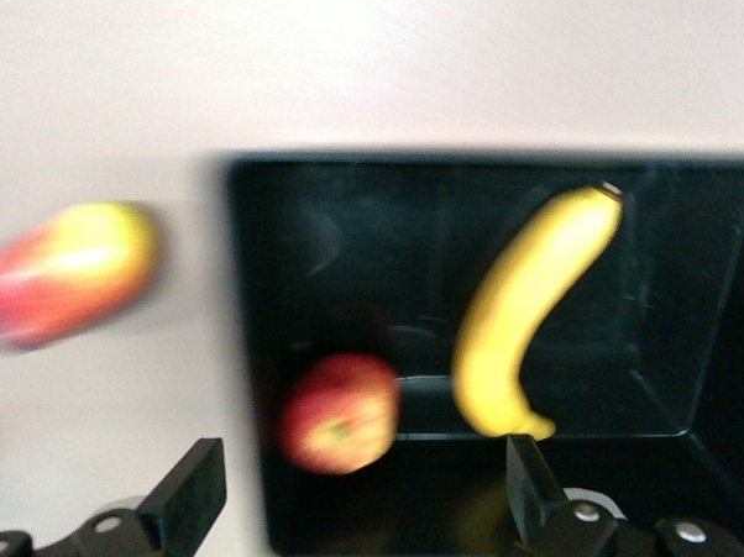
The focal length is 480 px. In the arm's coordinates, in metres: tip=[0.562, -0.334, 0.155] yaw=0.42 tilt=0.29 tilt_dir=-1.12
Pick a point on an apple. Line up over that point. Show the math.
Apple: at (339, 413)
Where the gripper would land: (380, 266)
Gap right in the image ≈ -0.028 m
Gap up in the image ≈ -0.076 m
Image right, in the arm's axes = (cos(yaw), sin(yaw)) = (cos(0.42), sin(0.42)) = (0.913, 0.408)
Image up, in the arm's axes = (-sin(yaw), cos(yaw)) = (-0.408, 0.913)
Move = gap right × image right + gap up × image up = -0.028 × (0.913, 0.408) + (-0.076) × (-0.408, 0.913) = (0.005, -0.081) m
Goal = tip + move = (0.562, -0.334) + (0.005, -0.081) = (0.567, -0.415) m
Length of the move = √(0.005² + (-0.081)²) = 0.081 m
Lined up before the move (within 0.02 m)? 0.081 ≥ 0.02, so no
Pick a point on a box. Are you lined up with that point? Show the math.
Box: at (692, 273)
Where the gripper would land: (380, 266)
Gap right in the image ≈ 0.214 m
Gap up in the image ≈ -0.010 m
Image right, in the arm's axes = (cos(yaw), sin(yaw)) = (cos(0.42), sin(0.42)) = (0.913, 0.408)
Image up, in the arm's axes = (-sin(yaw), cos(yaw)) = (-0.408, 0.913)
Move = gap right × image right + gap up × image up = 0.214 × (0.913, 0.408) + (-0.010) × (-0.408, 0.913) = (0.199, 0.078) m
Goal = tip + move = (0.562, -0.334) + (0.199, 0.078) = (0.761, -0.256) m
Length of the move = √(0.199² + 0.078²) = 0.214 m
Lined up (within 0.02 m)? 0.214 ≥ 0.02, so no
